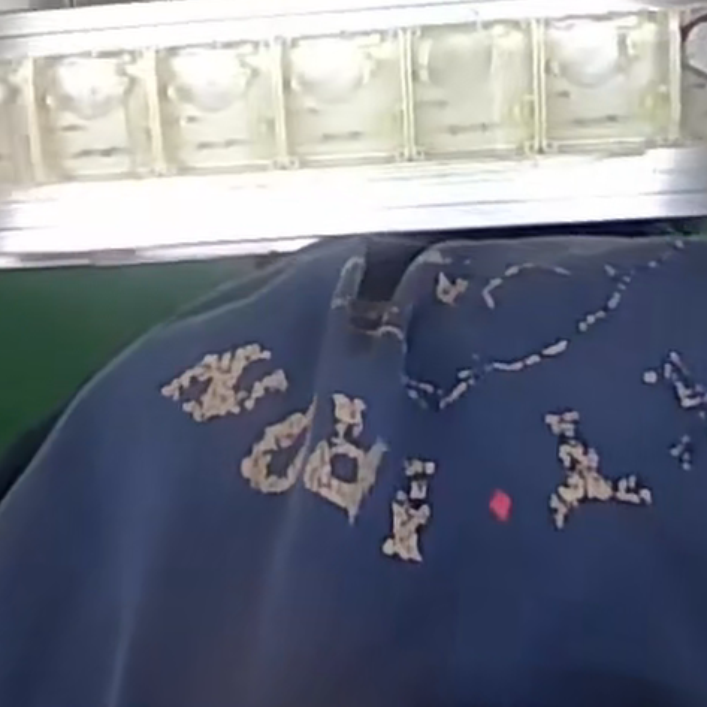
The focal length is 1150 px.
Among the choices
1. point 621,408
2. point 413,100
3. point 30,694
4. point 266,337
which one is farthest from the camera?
point 413,100

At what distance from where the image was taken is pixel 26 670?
0.854 ft

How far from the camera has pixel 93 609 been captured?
0.892 ft

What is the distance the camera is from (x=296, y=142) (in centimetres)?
45.8

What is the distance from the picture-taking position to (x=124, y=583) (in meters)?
0.277

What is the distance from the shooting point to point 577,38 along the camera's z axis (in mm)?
461

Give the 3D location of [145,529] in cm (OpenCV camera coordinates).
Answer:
(-5.2, 4.4, 28.9)

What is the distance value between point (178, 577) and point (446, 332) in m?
0.110

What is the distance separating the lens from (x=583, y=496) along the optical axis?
0.908 ft

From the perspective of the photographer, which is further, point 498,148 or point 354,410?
point 498,148

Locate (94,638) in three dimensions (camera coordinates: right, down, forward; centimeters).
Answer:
(-5.9, 6.5, 26.6)

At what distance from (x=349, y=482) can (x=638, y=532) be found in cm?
6.9

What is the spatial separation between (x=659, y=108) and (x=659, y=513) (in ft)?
0.743

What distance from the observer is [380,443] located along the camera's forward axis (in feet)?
0.988

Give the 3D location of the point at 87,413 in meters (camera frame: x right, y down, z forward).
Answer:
(-0.076, 0.017, 0.326)

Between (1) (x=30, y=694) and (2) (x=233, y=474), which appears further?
(2) (x=233, y=474)

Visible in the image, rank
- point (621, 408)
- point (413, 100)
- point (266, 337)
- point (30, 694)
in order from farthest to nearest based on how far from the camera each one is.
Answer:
point (413, 100)
point (266, 337)
point (621, 408)
point (30, 694)

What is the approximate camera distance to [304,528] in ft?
0.937

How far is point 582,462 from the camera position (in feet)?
0.932

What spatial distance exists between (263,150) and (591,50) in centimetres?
13.7

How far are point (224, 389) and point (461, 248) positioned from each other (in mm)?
107

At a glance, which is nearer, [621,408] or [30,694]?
[30,694]

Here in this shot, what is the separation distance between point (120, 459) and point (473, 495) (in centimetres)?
9.5
